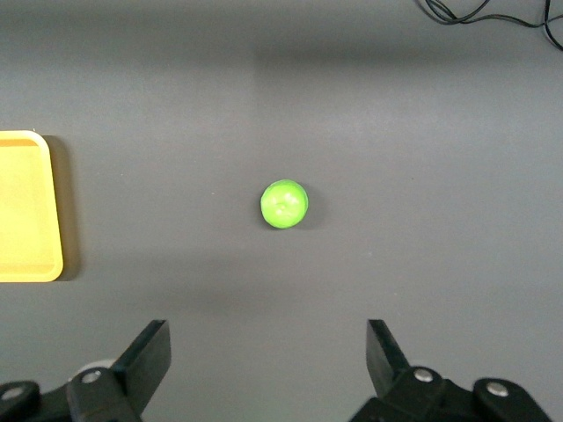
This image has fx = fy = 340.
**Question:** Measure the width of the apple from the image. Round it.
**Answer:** I'd say 8 cm.

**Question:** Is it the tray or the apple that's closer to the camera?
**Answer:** The apple is nearer the lens.

